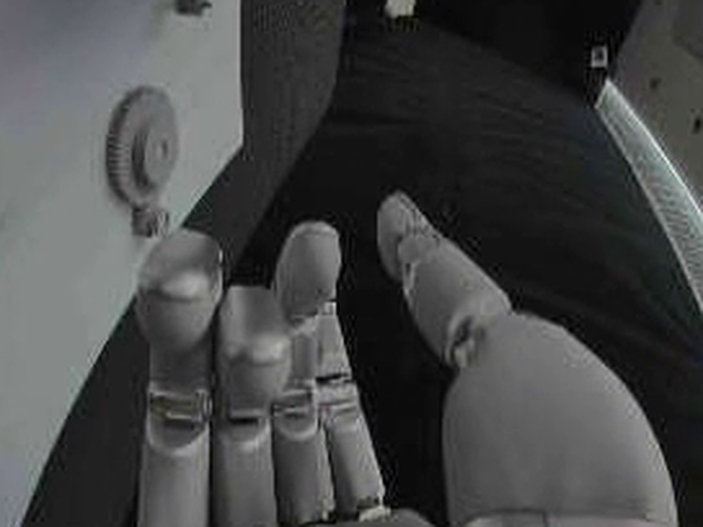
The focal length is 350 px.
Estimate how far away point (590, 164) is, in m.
1.715
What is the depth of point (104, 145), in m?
0.149
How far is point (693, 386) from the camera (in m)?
0.984
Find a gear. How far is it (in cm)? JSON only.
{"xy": [140, 145], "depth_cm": 16.7}
